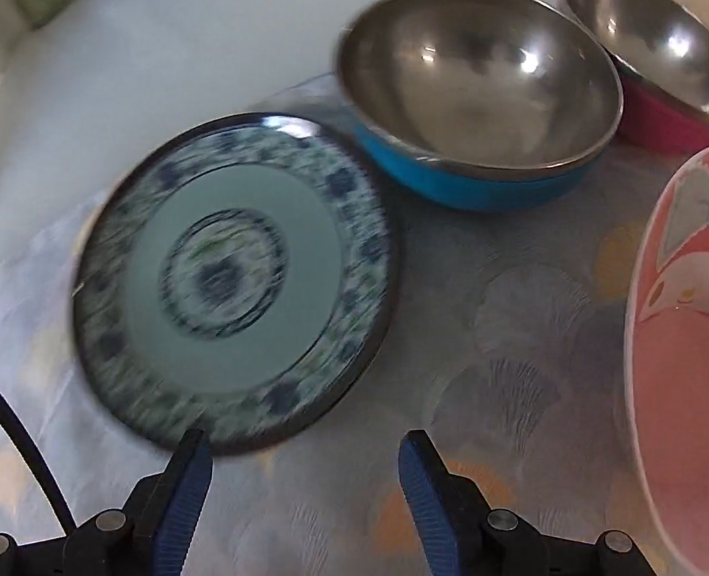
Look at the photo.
**Question:** Say the depth of point (562,29).
Options: 7.8 cm | 14.3 cm
**Answer:** 14.3 cm

**Question:** How far does the camera sit from point (627,348)?
Options: 21.4 cm | 9.9 cm
**Answer:** 9.9 cm

**Question:** How far back from the lens is point (87,145)?
Options: 161.7 cm | 47.0 cm | 25.3 cm | 87.2 cm
**Answer:** 25.3 cm

**Question:** does point (128,3) exceed 20 cm in distance from the camera
Options: Yes | No
**Answer:** Yes

**Question:** quick q: point (465,100) under 9 cm from the cam?
Options: No | Yes
**Answer:** No

**Question:** What depth would a depth sensor at the camera report for point (246,508)?
Options: 9.1 cm | 15.0 cm | 5.5 cm | 3.4 cm
**Answer:** 15.0 cm

**Question:** Need depth of point (332,538) from the camera.
Options: 45.2 cm | 25.3 cm | 14.2 cm | 8.0 cm
**Answer:** 14.2 cm

